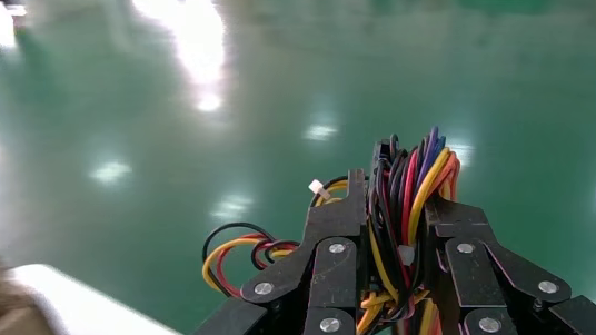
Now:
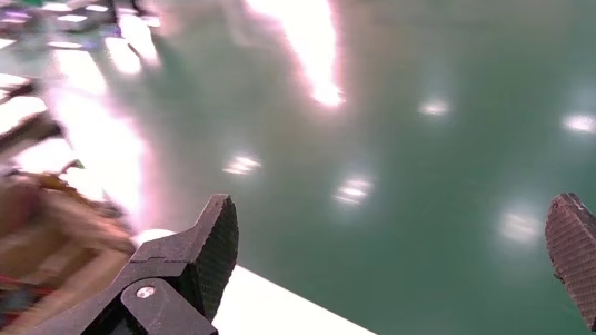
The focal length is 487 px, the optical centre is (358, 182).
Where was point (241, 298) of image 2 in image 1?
[119, 330]
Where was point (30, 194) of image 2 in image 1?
out of view
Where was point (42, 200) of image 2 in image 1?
out of view
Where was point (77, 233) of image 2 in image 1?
out of view
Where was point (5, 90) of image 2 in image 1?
out of view
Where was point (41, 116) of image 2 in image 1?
out of view
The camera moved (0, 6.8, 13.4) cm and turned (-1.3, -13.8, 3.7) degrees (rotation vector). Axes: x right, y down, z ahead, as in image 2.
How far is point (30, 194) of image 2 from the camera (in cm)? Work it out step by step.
Match in image 1: out of view, so can't triangulate
Depth by eye ≈ 48.4 cm
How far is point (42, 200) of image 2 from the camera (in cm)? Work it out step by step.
Match in image 1: out of view, so can't triangulate
Depth by eye ≈ 48.0 cm
